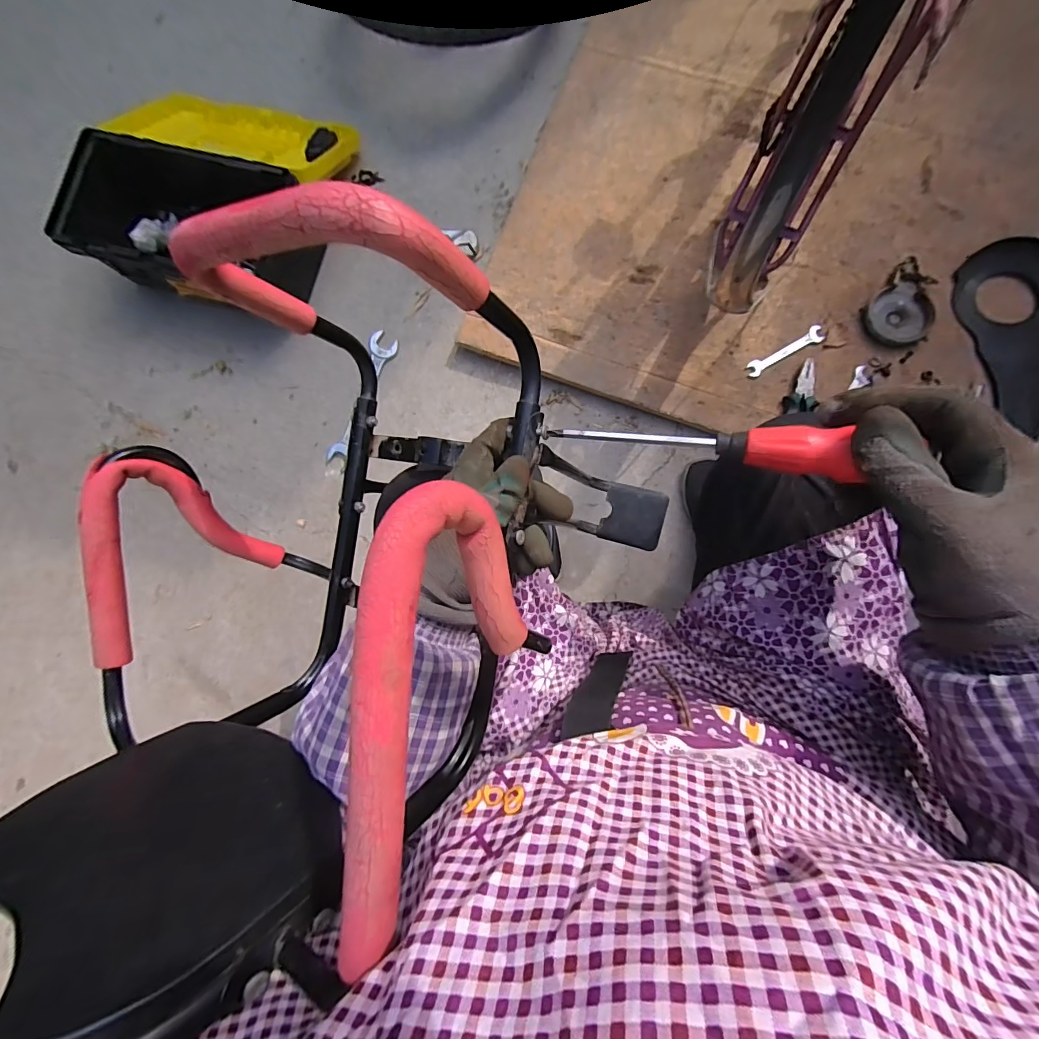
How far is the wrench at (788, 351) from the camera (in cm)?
79.9
